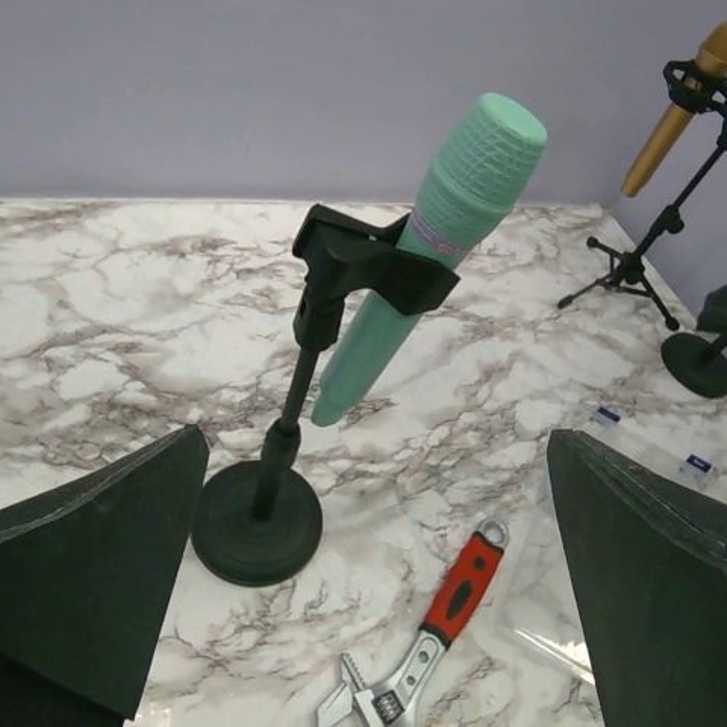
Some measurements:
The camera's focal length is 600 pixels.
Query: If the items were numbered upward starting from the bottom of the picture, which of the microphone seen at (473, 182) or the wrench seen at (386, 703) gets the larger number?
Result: The microphone.
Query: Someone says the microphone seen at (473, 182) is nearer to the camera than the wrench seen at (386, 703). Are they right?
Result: Yes.
